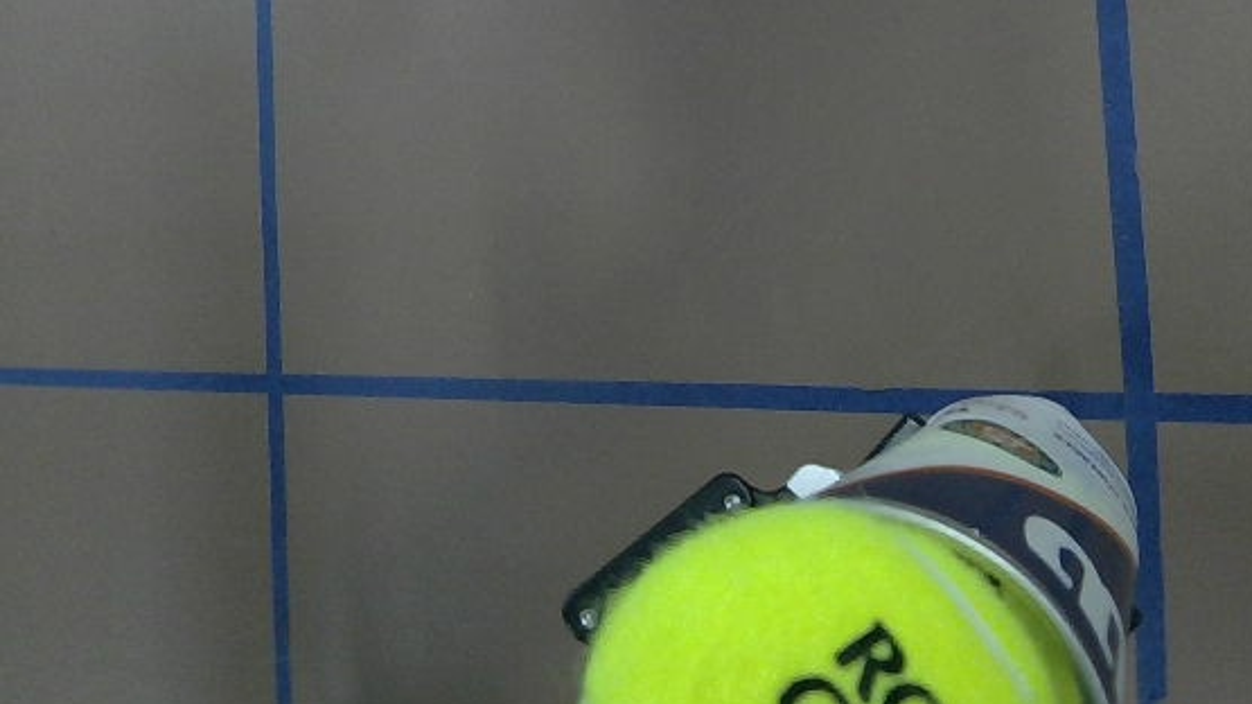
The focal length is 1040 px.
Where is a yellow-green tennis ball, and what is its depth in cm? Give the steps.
Position in the image: (804, 628)
Edges: (603, 627), (1045, 627)
Span in the image = 1045 - 603 = 442 px
Actual span ≈ 5.9 cm
Depth = focal length · actual span / span in the image = 1040 · 5.9 / 442 = 13.9 cm
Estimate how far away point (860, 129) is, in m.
0.401
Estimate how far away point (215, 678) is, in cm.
53.3
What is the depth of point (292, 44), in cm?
51.5
